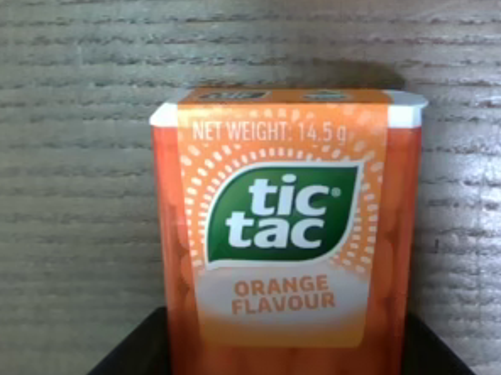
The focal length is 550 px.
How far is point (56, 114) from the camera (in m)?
0.091
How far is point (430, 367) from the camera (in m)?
0.074
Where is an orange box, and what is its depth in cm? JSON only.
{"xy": [288, 161], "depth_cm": 7.5}
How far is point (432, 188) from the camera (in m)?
0.090
